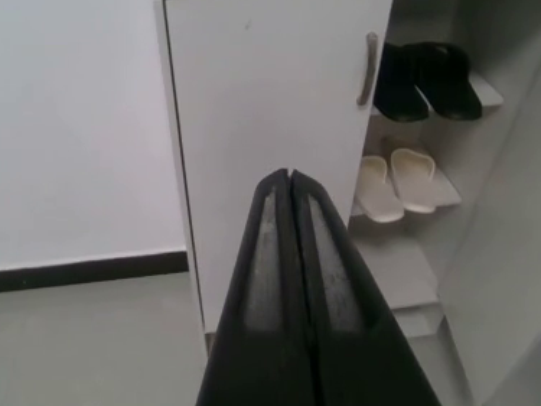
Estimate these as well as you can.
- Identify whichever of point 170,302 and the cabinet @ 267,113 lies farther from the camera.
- point 170,302
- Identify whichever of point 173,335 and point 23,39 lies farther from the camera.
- point 173,335
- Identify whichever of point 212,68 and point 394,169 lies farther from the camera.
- point 394,169
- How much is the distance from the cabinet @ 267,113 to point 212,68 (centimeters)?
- about 9.1 centimetres
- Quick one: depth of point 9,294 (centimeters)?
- about 108.3 centimetres
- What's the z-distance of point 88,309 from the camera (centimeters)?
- about 106.7 centimetres
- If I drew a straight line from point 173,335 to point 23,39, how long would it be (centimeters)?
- about 65.2 centimetres
